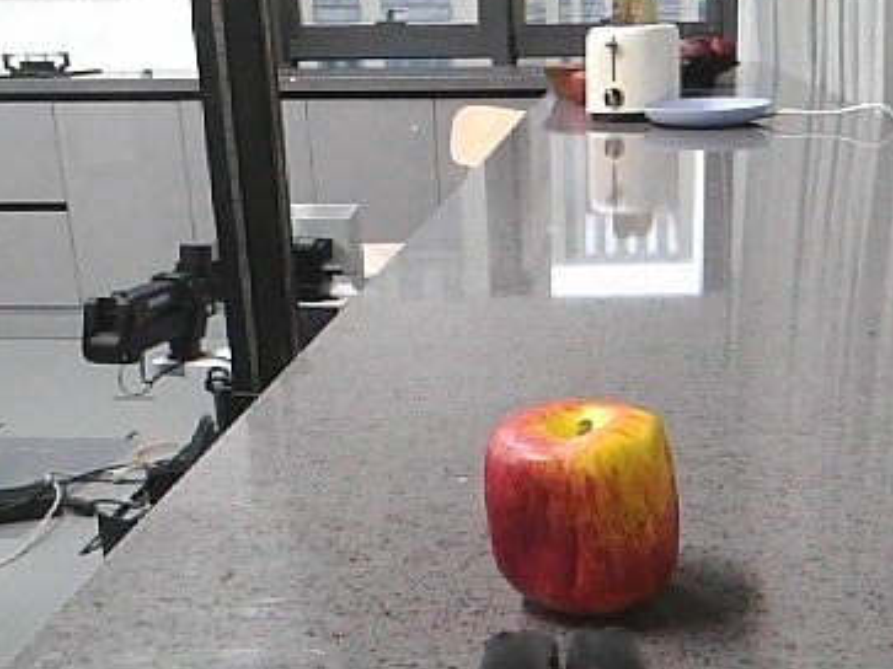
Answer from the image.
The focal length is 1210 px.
**Question:** If a banner gradually covered the image from the top down, which of the toaster or the apple would be hidden first?
a) the toaster b) the apple
**Answer:** a

**Question:** Which of the toaster or the apple could the wrist camera touch with a longer straight move?
a) the apple b) the toaster
**Answer:** b

**Question:** If the camera were focused on the apple, would switching to the toaster mean focusing nearer?
a) yes b) no
**Answer:** b

**Question:** Were the photo reflected across its vertical midline, where would the apple end up, left or right?
a) right b) left
**Answer:** b

